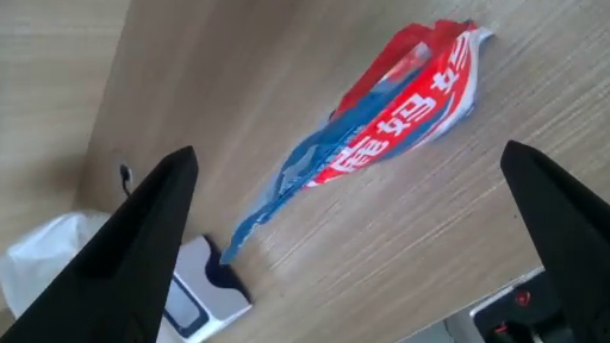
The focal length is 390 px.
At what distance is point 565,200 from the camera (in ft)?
0.286

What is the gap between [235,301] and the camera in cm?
44.1

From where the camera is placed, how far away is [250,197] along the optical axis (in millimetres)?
392

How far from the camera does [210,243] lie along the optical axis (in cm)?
45.1

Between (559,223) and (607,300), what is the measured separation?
2.0cm

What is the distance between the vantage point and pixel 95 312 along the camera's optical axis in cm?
6.9

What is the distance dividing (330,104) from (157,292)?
0.250m

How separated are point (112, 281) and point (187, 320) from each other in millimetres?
427

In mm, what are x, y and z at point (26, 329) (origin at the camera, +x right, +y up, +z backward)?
(-47, -27, -66)

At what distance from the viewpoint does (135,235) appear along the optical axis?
8.7 centimetres

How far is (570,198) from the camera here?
0.087 meters

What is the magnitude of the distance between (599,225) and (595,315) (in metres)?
0.019

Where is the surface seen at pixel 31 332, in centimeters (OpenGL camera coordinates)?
(-4.6, -2.7, -6.5)

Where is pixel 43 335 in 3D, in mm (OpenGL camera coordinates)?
(-43, -27, -65)

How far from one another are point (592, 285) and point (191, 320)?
0.449 m

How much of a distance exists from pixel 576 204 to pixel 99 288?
10.2 centimetres

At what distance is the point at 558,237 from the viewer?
9.0 cm

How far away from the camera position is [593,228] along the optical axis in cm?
8.0
